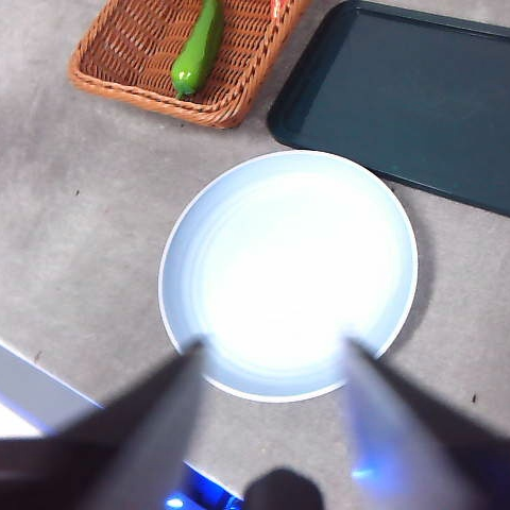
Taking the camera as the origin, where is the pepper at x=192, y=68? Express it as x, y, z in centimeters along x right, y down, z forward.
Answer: (-7.3, -16.4, 42.6)
